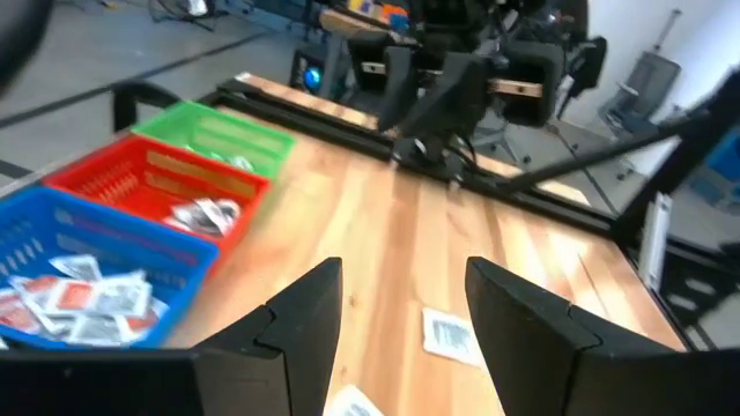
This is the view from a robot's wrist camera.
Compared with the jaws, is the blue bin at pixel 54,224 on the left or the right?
Left
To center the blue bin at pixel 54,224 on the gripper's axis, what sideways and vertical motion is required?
Left by 27.1 cm and down by 5.8 cm
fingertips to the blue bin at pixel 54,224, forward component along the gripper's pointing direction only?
18.4 cm
